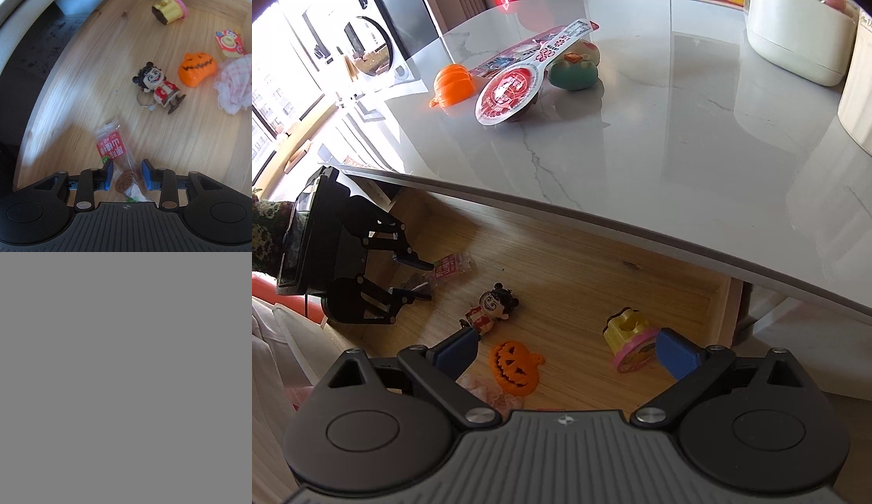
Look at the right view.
Say which is nearer to the lens: the flat orange pumpkin at (513,367) or the packet at (449,266). Reply in plain English.
=> Pretty sure it's the flat orange pumpkin.
I want to know how far the red-lidded pack at (515,91) is from the camera. Reply in plain English.
=> About 6.5in.
Does the flat orange pumpkin at (513,367) measure less than 1in from side to side?
=> No.
Of the two, the marble countertop at (678,154) and the yellow-and-pink toy at (629,337), which one is farther back? Reply in plain English.
=> I think the yellow-and-pink toy.
